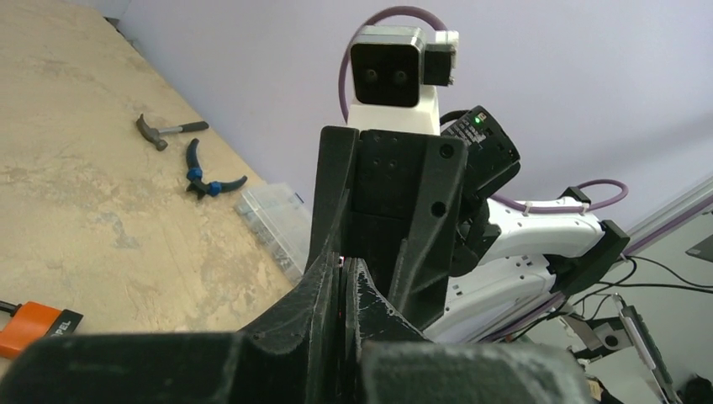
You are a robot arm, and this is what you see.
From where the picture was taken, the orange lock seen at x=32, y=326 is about 28.2 centimetres away.
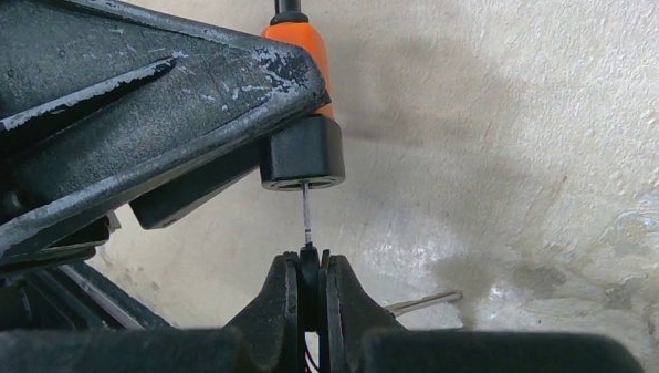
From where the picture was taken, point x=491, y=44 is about 15.8 centimetres away.
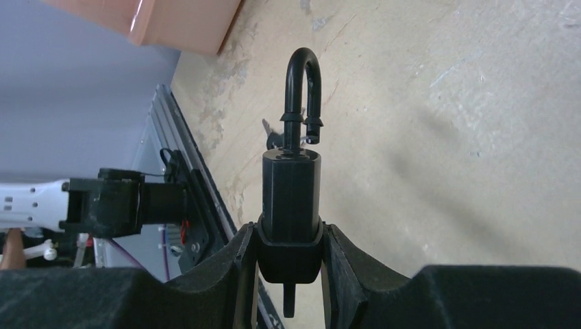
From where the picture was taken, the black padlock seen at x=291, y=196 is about 11.1 centimetres away.
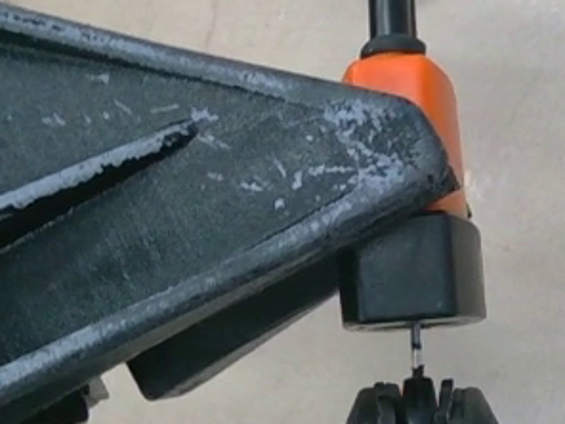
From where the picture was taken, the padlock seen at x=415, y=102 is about 11.7 centimetres away.
